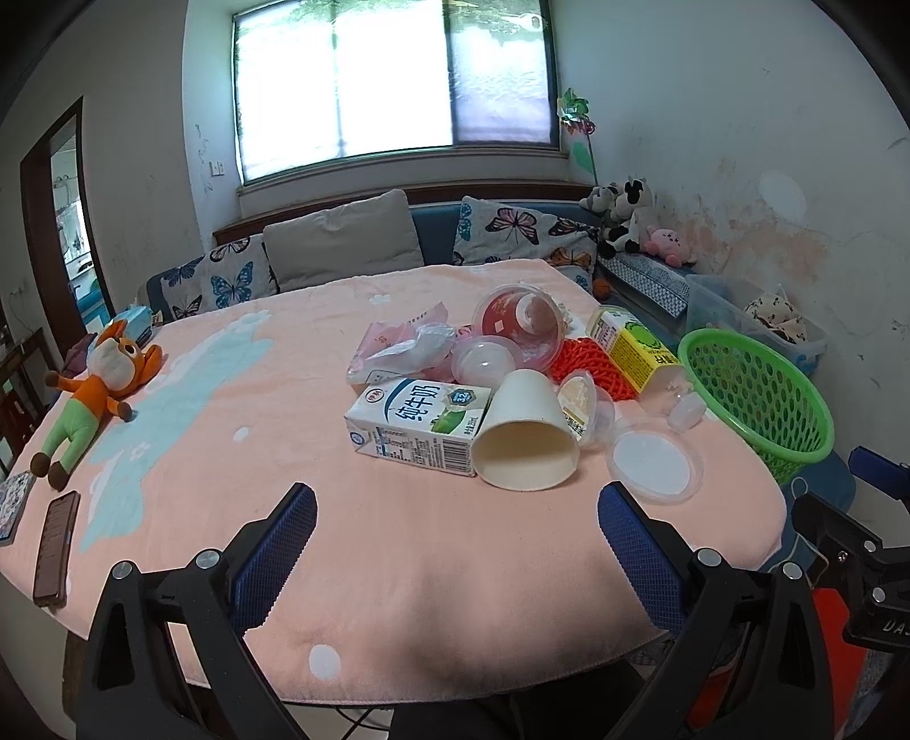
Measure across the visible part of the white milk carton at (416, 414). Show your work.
Physical size ≈ 7.1 cm
Edges: (406, 463), (423, 380)
Apparent size = √((423 - 406)² + (463 - 380)²) = 85 px
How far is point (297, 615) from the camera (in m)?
0.171
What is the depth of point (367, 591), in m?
0.189
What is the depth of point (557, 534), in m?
0.217
